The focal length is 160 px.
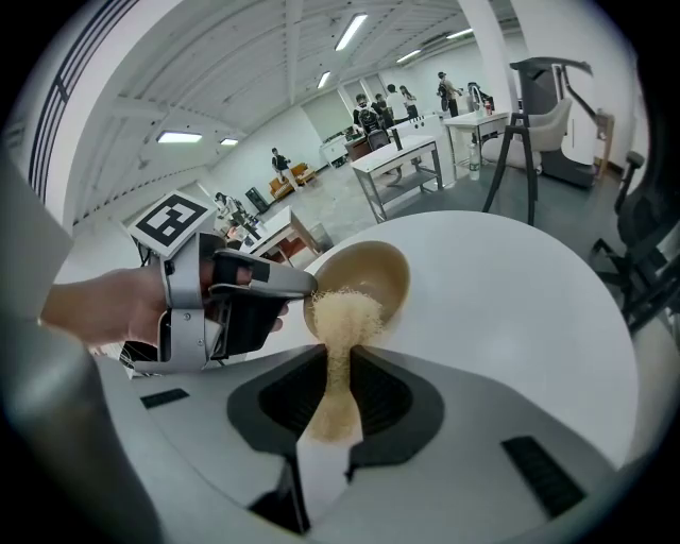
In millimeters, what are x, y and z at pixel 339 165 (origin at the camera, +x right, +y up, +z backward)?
(-79, 3542, -4946)

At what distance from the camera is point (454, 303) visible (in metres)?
0.14

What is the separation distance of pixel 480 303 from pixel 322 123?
6.86m

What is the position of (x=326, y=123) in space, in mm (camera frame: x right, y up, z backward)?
(-537, 5173, -4567)

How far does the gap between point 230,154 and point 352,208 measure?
5.30 meters

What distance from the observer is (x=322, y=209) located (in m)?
3.02

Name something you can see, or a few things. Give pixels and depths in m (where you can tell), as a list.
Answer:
- bowl [373, 278]: 0.179 m
- table [510, 307]

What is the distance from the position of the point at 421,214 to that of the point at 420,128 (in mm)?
4492

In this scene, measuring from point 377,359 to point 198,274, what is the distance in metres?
0.14

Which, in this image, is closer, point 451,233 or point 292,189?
point 451,233

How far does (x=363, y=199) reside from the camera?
2508mm

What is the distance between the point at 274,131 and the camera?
4.20m

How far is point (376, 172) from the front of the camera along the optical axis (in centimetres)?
112.2

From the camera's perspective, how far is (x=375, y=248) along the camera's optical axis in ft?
0.55

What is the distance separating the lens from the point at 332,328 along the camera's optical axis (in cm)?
10.6

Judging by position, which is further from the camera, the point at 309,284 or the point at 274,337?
the point at 274,337

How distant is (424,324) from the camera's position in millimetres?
147

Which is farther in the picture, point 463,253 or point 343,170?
point 343,170
